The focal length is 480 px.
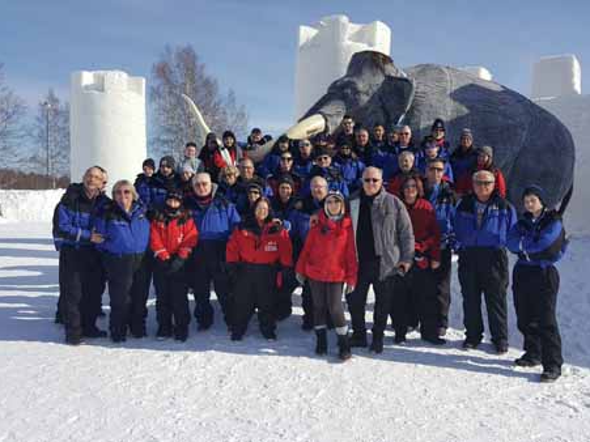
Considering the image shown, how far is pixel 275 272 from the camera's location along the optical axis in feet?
15.7

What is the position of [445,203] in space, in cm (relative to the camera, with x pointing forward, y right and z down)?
(476, 149, -17)

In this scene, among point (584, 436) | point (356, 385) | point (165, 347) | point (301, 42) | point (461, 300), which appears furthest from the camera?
point (301, 42)

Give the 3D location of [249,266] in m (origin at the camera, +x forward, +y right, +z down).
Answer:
(4.69, -0.44, 0.44)

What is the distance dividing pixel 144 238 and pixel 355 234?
2.00 m

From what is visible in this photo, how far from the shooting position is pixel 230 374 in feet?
12.9

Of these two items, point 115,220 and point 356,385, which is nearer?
point 356,385

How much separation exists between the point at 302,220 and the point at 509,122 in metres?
4.06

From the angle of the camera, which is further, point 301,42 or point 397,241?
point 301,42

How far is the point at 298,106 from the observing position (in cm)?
1727

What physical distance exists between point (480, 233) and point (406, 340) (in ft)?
4.24

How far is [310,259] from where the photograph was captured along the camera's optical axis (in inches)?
170

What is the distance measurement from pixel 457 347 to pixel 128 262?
128 inches

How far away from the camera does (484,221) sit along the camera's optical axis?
14.2 ft

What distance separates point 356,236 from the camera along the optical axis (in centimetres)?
439

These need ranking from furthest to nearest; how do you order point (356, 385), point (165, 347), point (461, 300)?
point (461, 300)
point (165, 347)
point (356, 385)

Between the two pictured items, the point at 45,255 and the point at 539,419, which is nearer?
the point at 539,419

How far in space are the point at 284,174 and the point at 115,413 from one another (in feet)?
9.56

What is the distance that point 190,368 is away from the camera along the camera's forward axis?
4042 millimetres

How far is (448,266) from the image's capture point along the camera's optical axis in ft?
15.8

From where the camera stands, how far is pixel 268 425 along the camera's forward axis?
314 cm

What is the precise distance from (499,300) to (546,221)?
0.93 meters

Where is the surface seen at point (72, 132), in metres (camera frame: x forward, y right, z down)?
(19.72, -8.96, -3.56)
